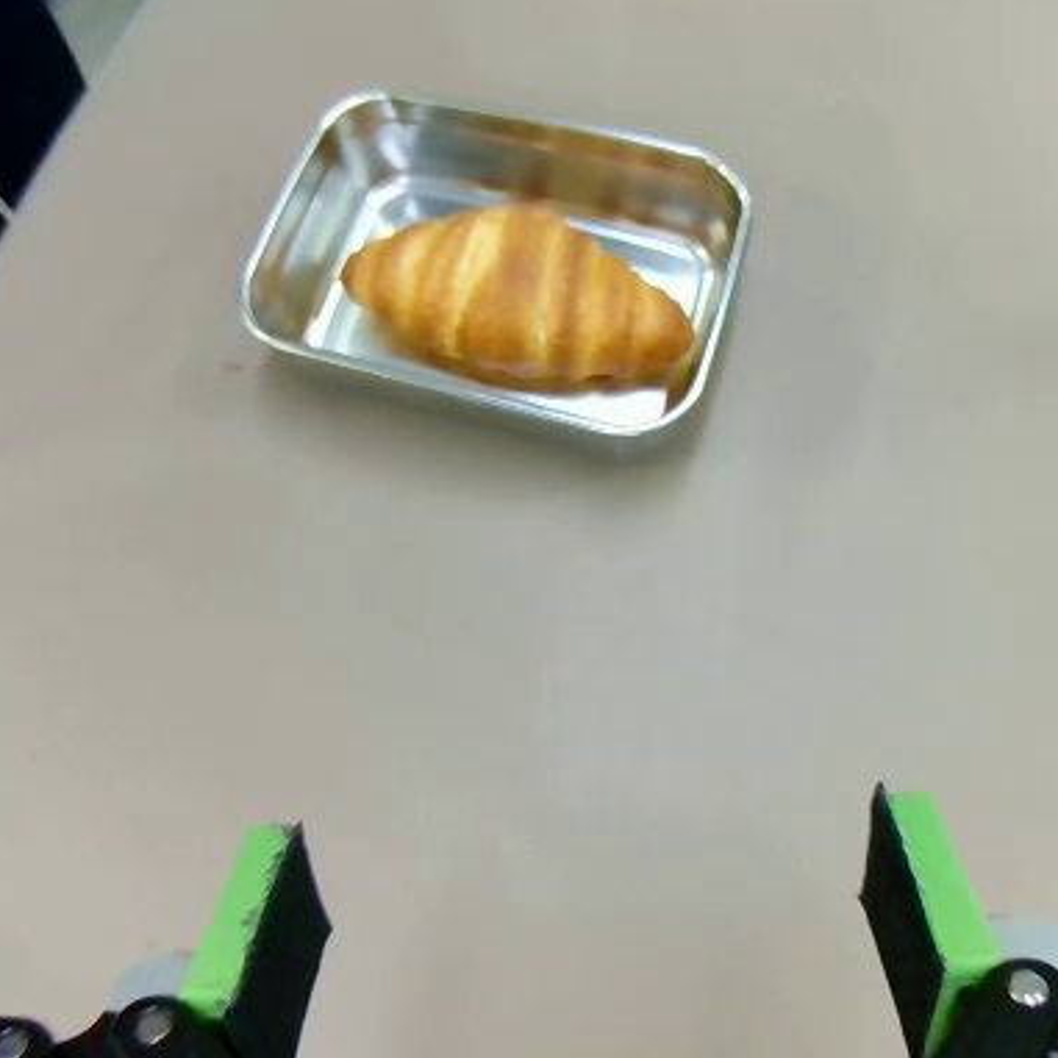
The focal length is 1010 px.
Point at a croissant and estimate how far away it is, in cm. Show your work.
Pixel: (504, 295)
Edges: (356, 297), (670, 297)
Size in the image = 670 - 356 = 314 px
True size ≈ 12.9 cm
Depth = focal length × true size / size in the image = 1010 × 12.9 / 314 = 41.5 cm
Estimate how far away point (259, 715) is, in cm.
38.7
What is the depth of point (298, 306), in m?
0.42
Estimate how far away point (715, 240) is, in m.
0.41
